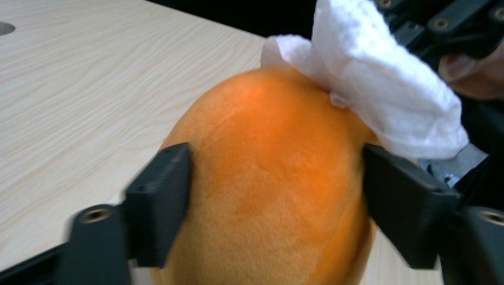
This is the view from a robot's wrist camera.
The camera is 16.1 cm above the table.
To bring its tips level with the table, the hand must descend 8.2 cm.
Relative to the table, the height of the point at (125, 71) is 0.0 cm.
